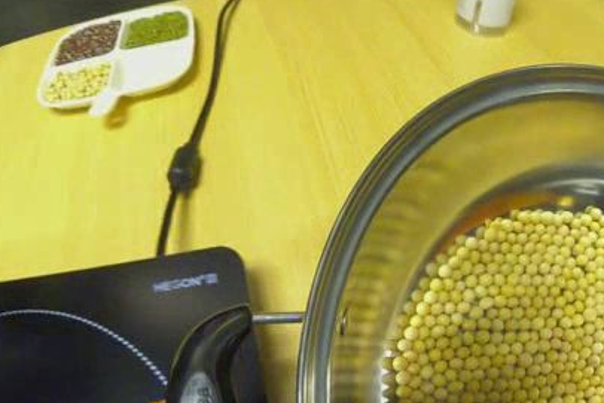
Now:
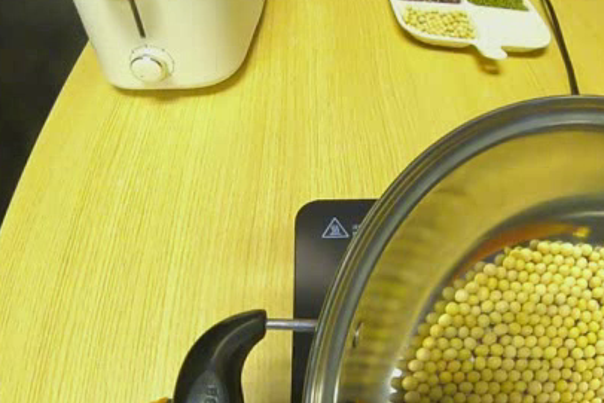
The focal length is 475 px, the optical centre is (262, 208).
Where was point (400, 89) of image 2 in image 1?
[23, 167]
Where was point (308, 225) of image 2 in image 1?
out of view
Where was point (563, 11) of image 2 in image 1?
[251, 18]
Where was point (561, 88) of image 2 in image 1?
[187, 120]
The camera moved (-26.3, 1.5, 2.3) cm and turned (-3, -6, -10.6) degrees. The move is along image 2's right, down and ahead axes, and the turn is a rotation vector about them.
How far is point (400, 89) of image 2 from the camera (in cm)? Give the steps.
Same point in image 1: (23, 167)
Lens distortion: too large to triangulate
Depth ≈ 35.6 cm
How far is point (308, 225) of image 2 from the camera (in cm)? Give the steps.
Same point in image 1: out of view, so can't triangulate
Depth ≈ 24.1 cm
